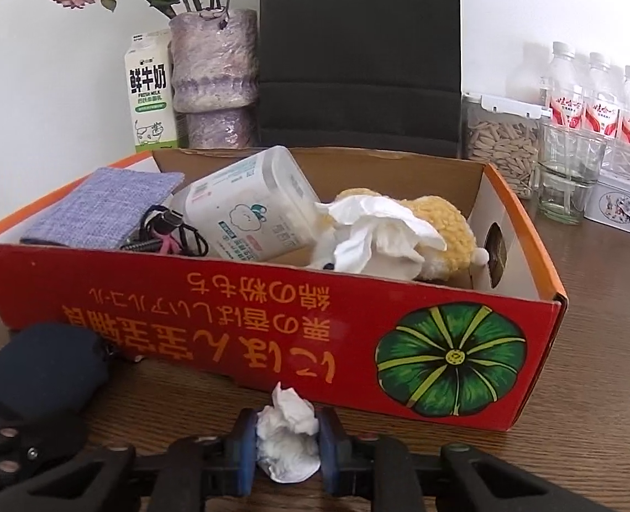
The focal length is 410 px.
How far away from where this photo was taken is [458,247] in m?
0.25

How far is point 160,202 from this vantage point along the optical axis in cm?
24.5

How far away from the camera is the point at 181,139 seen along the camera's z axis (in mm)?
603

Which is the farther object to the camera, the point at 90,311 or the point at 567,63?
the point at 567,63

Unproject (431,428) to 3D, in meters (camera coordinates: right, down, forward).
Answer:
(0.052, 0.074, 0.164)

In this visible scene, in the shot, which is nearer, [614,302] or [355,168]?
[614,302]

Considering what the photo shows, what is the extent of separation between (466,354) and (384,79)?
41.3 centimetres

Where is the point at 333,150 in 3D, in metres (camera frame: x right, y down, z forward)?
(0.017, -0.092, 0.350)

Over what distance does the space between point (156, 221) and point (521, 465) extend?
22.7 centimetres

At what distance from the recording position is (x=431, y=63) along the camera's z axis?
1.446ft

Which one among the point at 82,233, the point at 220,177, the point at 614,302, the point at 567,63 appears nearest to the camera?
the point at 82,233

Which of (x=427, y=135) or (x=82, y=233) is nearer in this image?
(x=82, y=233)

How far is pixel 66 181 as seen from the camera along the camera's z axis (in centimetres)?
79.1

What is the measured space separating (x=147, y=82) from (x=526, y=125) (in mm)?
529

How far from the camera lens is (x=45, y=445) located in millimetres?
115

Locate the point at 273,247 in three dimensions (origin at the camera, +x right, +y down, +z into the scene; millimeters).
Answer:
(-26, -5, 254)

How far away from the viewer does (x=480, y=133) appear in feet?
1.53

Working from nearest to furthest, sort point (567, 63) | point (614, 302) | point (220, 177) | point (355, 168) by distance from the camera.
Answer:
point (220, 177) → point (614, 302) → point (355, 168) → point (567, 63)

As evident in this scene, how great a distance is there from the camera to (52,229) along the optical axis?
0.20 m

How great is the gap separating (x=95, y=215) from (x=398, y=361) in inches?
7.24

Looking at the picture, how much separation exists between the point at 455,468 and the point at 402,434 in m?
0.09

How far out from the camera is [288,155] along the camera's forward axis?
0.816 feet

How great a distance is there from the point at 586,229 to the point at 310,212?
0.36 meters
